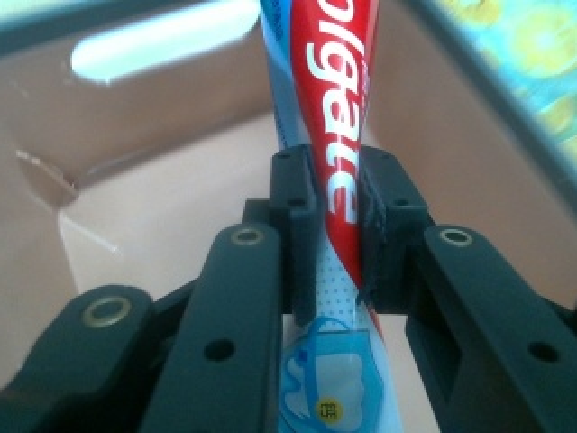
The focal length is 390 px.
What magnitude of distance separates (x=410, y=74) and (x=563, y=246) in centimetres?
9.6

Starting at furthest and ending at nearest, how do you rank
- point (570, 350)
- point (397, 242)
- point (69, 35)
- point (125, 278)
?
point (125, 278)
point (69, 35)
point (397, 242)
point (570, 350)

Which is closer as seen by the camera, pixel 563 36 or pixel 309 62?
pixel 309 62

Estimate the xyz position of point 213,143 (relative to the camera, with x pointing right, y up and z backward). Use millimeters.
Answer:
(-41, 41, -219)

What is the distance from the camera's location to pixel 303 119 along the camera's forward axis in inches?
3.97

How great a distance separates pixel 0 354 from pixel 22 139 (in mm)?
90

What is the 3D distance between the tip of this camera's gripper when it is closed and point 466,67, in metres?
0.088

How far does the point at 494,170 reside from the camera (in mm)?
153

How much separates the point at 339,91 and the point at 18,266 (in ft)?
0.504

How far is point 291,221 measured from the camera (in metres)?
0.083

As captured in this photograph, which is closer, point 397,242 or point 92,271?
point 397,242

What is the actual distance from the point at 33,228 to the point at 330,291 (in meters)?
0.156

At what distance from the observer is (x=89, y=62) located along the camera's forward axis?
0.535 feet

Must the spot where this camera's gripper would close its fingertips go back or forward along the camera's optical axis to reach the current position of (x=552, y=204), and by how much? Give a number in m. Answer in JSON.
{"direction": "forward", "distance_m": 0.025}

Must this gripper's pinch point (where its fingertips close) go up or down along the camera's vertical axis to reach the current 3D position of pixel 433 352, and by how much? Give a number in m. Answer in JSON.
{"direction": "down", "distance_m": 0.031}

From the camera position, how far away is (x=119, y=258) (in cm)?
19.8

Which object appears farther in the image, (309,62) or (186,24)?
(186,24)

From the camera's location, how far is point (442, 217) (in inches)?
7.74

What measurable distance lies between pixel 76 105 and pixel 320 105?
0.433 feet

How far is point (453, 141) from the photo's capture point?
169 mm

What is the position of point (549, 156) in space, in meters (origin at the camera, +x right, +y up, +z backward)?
(0.089, 0.021, -0.129)

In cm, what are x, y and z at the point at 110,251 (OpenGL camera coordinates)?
(-8.9, -1.8, -19.9)

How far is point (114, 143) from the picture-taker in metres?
0.204

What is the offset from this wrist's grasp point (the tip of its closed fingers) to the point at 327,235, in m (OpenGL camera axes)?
(0.001, -0.009, 0.014)

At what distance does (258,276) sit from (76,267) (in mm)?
161

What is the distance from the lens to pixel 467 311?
60 millimetres

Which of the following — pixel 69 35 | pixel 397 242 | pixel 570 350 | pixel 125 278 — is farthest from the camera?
pixel 125 278
